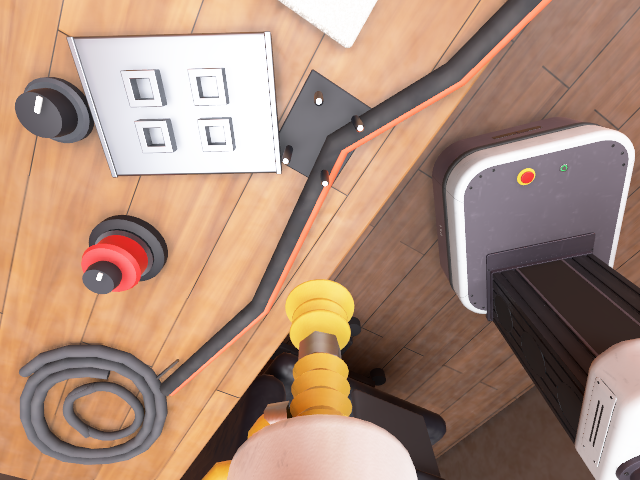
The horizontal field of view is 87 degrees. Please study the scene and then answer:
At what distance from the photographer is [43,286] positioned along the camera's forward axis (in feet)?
1.669

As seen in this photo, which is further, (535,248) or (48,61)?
(535,248)

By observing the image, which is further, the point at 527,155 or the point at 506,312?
the point at 506,312

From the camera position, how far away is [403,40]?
0.359m

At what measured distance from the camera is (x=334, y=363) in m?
0.093

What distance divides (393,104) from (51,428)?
868mm

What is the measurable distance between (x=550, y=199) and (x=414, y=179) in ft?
1.329

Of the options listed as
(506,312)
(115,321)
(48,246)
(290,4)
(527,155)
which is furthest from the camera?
(506,312)

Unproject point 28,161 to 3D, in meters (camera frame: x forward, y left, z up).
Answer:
(0.417, 0.360, 0.097)

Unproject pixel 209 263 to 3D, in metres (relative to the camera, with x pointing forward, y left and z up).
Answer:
(0.492, 0.161, -0.034)

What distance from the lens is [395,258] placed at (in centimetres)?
134.0

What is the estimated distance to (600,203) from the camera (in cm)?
96.1

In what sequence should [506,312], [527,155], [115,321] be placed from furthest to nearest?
[506,312] → [527,155] → [115,321]

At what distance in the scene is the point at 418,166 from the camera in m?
1.161

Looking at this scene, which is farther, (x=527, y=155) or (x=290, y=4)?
(x=527, y=155)

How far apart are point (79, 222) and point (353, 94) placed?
1.304 feet

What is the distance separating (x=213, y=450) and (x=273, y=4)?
1.098m

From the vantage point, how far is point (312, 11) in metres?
0.336

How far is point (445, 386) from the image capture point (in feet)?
5.612

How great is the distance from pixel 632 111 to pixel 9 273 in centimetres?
163.4

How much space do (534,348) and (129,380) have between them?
3.080 ft

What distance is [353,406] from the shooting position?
1016mm

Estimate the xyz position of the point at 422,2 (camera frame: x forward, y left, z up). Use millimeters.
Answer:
(343, -104, 241)
